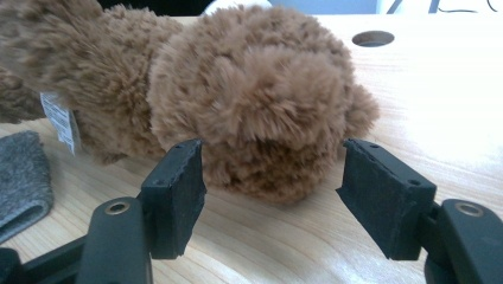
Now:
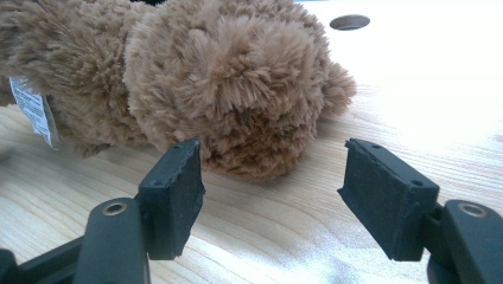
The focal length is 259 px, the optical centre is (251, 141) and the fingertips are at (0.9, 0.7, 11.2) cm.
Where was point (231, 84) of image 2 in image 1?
[255, 116]
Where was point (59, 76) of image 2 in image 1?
[87, 94]
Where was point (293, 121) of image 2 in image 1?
[315, 150]
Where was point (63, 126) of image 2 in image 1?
[86, 135]
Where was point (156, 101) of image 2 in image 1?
[178, 125]
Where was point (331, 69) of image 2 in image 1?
[355, 93]
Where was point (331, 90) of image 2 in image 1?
[353, 114]
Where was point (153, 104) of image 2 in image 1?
[176, 128]
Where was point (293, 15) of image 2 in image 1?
[320, 43]
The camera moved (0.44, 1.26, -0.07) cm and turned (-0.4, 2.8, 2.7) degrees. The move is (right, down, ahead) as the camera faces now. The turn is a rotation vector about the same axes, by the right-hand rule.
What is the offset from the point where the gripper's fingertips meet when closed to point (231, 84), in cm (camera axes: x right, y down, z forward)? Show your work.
In image 1: (255, 116)
Lens distortion: small
Corrected for the turn = (255, 116) rotated by (0.4, -2.8, -2.7) degrees = (241, 114)
Disparity in y = 114 - 84 = 30 px
Pixels from centre = 114 - 141 = -27 px
Depth = (focal length × move down - pixels from centre × move ahead) / disparity = (259 × 1.26 - (-27) × (-0.07)) / 30 = (326.34 - 1.89) / 30 = 324.45 / 30 = 10.8 cm
Right of the camera = (x - centre x) × depth / focal length = (231 - 251) × 10.8 / 259 = -0.8 cm
Down from the camera = (y - centre y) × depth / focal length = (84 - 141) × 10.8 / 259 = -2.4 cm
Offset = (right, down, depth) - fingertips = (-0.8, -2.4, 10.8) - (0.9, 0.7, 11.2) = (-1.7, -3.1, -0.4) cm
Between the fingers? no
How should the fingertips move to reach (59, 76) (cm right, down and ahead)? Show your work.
In image 1: (87, 94)
Lens distortion: small
Corrected for the turn = (87, 94) rotated by (0.4, -2.8, -2.7) degrees = (66, 99)
Disparity in y = 99 - 76 = 23 px
Pixels from centre = 99 - 141 = -42 px
Depth = (focal length × move down - pixels from centre × move ahead) / disparity = (259 × 1.26 - (-42) × (-0.07)) / 23 = (326.34 - 2.94) / 23 = 323.4 / 23 = 14.1 cm
Right of the camera ≈ -10.6 cm
Down from the camera ≈ -3.6 cm
Offset = (right, down, depth) - fingertips = (-10.6, -3.6, 14.1) - (0.9, 0.7, 11.2) = (-11.5, -4.3, 2.9) cm
Between the fingers? no
